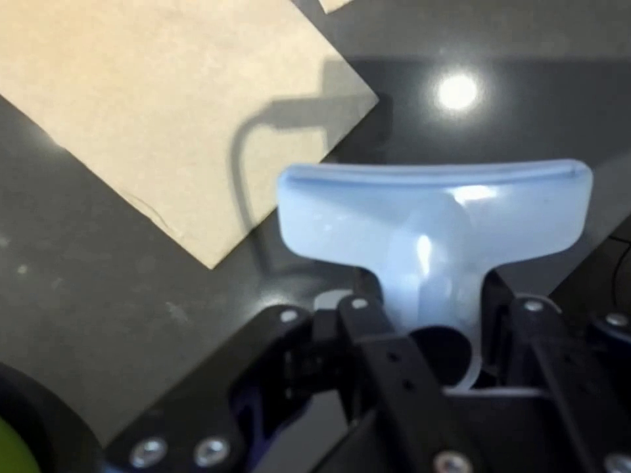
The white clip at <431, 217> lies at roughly 5.2 inches from the camera.
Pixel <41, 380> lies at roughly 12.1 inches from the camera.
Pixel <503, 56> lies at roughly 9.6 inches from the camera.
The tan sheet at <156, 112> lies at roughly 9.8 inches from the camera.
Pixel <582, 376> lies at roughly 3.6 inches from the camera.
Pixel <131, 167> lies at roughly 10.2 inches from the camera.
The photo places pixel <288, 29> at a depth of 9.3 inches.
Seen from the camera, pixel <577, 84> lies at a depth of 9.7 inches.
